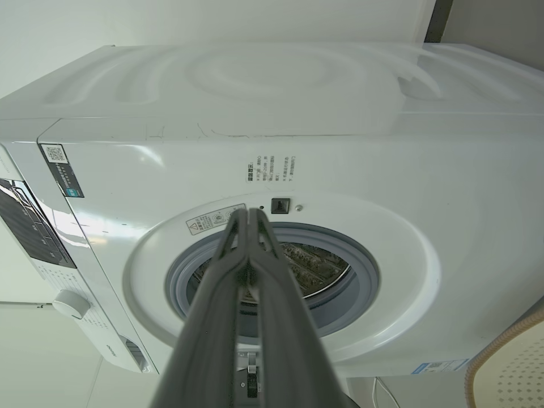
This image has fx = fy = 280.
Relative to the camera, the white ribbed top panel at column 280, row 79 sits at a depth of 0.416 metres.
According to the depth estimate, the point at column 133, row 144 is 0.255 metres from the camera.
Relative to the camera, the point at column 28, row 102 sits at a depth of 0.315 metres.
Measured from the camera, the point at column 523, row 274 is 0.439 metres away.
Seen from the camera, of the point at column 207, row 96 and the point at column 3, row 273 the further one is the point at column 3, row 273.
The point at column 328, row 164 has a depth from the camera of 0.285 metres.
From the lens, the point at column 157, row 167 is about 0.272 metres away.
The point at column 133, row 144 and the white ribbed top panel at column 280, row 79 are 0.251 metres apart.
